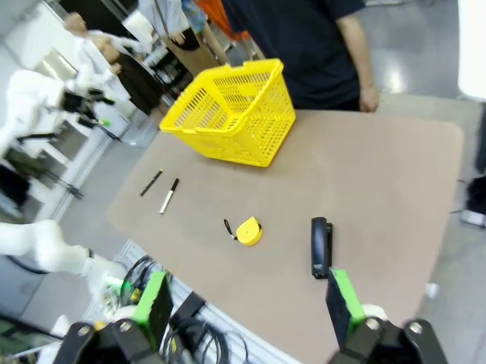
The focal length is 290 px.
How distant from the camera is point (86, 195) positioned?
3.85 metres

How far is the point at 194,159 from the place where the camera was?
1007 millimetres

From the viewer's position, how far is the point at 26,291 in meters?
3.25

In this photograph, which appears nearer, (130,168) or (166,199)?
(166,199)

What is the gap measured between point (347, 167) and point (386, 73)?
188.1 centimetres

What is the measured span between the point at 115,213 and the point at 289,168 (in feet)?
2.48

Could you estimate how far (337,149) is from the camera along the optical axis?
69.0 centimetres

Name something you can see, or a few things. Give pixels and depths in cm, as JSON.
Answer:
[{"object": "stapler", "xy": [320, 246], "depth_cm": 52.4}]

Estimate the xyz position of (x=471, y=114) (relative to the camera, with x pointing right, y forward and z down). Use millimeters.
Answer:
(1465, 1425, -439)

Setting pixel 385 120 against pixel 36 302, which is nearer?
pixel 385 120

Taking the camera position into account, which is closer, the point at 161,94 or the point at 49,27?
the point at 161,94

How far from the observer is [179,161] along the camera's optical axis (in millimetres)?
1060

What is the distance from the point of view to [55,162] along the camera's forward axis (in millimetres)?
3835

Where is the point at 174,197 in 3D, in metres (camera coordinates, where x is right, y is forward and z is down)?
(-0.226, 0.947, 0.053)

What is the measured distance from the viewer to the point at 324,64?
0.88 meters

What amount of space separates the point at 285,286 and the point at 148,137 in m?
3.31

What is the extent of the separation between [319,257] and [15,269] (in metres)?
4.42

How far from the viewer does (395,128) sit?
2.054 feet
